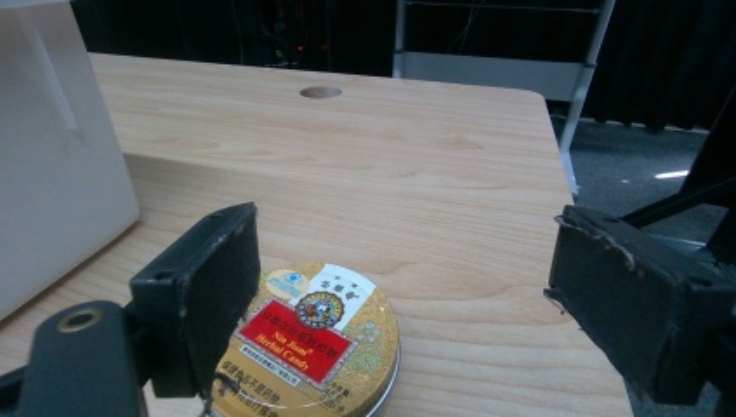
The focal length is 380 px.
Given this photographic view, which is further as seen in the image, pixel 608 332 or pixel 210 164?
pixel 210 164

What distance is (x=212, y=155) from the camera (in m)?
0.299

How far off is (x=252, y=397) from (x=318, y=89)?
0.388 m

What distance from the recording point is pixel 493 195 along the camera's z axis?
25.5 centimetres

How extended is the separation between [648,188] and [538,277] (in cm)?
148.4

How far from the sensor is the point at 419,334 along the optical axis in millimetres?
161

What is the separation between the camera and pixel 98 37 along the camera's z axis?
1.727 meters

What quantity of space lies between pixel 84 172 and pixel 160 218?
0.055m

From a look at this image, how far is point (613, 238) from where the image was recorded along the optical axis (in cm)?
7.5

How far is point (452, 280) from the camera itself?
18.8 centimetres

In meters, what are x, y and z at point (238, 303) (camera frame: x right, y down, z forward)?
(-0.029, 0.022, 0.086)

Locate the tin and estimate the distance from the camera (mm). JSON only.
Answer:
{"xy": [315, 344], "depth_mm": 129}

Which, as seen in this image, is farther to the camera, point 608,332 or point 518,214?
point 518,214

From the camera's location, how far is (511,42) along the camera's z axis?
1.567 meters

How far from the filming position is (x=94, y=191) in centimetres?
18.7

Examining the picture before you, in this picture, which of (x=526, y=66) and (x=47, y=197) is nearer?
(x=47, y=197)

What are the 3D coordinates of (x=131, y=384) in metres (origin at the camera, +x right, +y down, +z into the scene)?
(-0.030, 0.023, 0.048)

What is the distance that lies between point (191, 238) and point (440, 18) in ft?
5.684
